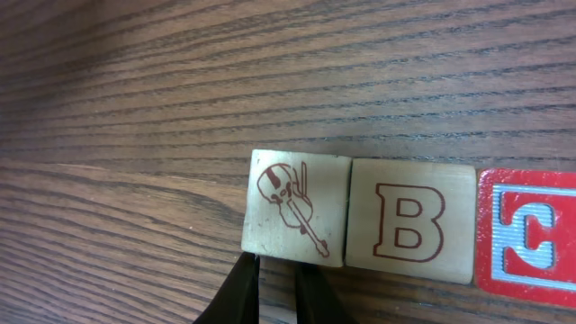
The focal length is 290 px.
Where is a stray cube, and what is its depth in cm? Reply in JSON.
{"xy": [294, 220], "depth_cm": 8.2}
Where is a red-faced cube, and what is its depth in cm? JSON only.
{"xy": [526, 198], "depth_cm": 6.8}
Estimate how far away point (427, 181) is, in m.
0.074
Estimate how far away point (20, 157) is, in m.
0.157
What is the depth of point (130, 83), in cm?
14.2
